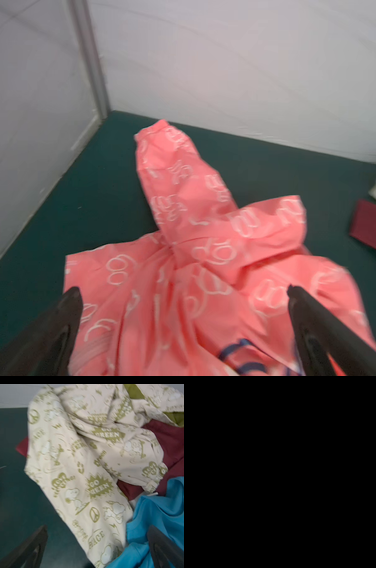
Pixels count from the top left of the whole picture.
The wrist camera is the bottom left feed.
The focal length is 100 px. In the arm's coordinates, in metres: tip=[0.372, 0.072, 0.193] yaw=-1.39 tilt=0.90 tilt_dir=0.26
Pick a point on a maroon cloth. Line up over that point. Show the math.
Maroon cloth: at (180, 439)
Going straight down, the gripper lands at: (99, 527)
Gap right in the image ≈ 0.234 m
Gap up in the image ≈ 0.206 m
Image right, in the arm's axes = (cos(yaw), sin(yaw)) = (cos(-1.39), sin(-1.39)) = (0.180, -0.984)
Image up, in the arm's axes = (-sin(yaw), cos(yaw)) = (0.984, 0.180)
Move = gap right · image right + gap up · image up = 0.234 · (0.180, -0.984) + 0.206 · (0.984, 0.180) = (0.245, -0.193) m
Target = tip + move = (0.372, 0.072) + (0.245, -0.193) = (0.617, -0.121) m
Length of the move = √(0.245² + (-0.193)²) = 0.312 m
Already lined up (within 0.02 m)? 0.312 ≥ 0.02, so no
